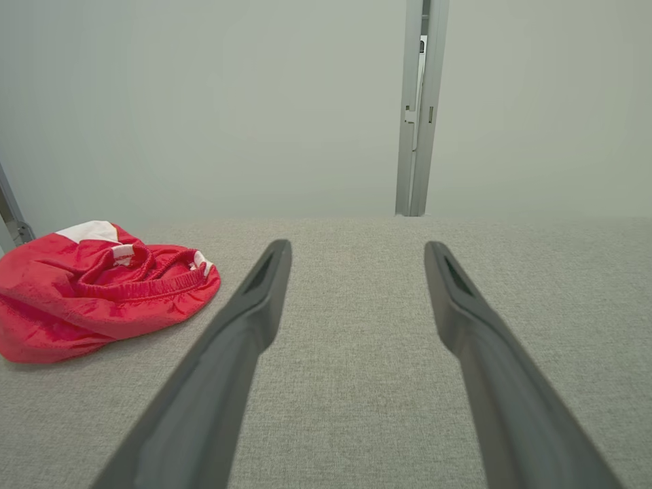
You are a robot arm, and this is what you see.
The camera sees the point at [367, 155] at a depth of 78.4 centimetres.
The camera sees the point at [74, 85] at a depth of 74.3 centimetres.
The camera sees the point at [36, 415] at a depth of 24.6 centimetres.
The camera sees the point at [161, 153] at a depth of 81.1 centimetres.
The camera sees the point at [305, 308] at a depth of 32.3 centimetres.
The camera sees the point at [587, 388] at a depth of 23.4 centimetres.
